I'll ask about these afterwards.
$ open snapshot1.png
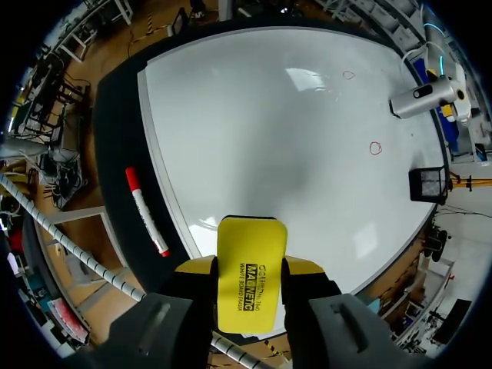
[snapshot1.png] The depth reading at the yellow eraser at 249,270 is 9.5 centimeters.
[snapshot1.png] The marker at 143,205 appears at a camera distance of 19.8 centimeters.
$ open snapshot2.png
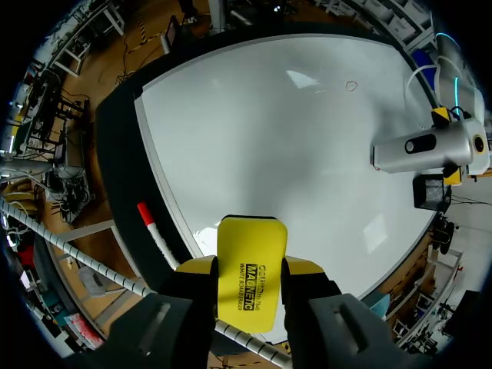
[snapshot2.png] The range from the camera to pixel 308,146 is 22.4 centimeters.
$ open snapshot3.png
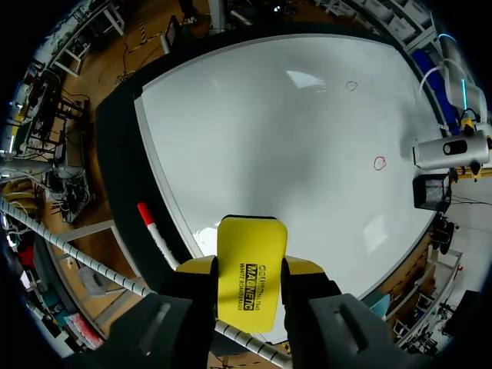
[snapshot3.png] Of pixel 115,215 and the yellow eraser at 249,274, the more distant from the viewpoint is pixel 115,215.
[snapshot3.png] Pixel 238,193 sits 22.2 centimeters from the camera.
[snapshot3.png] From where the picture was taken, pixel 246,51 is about 21.9 centimeters away.
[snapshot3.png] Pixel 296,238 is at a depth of 22.5 centimeters.
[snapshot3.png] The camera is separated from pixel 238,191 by 22.2 centimeters.
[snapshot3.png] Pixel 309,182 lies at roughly 22.4 centimeters from the camera.
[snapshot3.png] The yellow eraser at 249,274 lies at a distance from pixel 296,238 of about 14.6 centimeters.
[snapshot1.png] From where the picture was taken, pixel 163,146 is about 20.3 centimeters away.
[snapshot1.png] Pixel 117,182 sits 20.0 centimeters from the camera.
